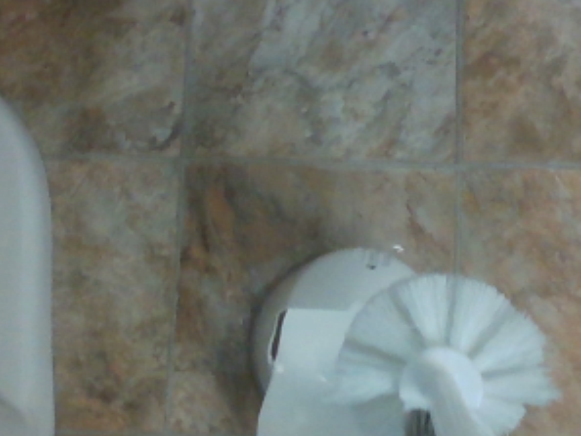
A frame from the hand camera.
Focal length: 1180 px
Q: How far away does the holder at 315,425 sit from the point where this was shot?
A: 0.69 m
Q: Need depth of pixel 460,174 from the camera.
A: 0.83 m
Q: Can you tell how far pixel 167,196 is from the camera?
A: 0.84 m
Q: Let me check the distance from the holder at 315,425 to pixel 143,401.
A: 0.17 m
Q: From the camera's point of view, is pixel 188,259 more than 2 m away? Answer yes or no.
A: No
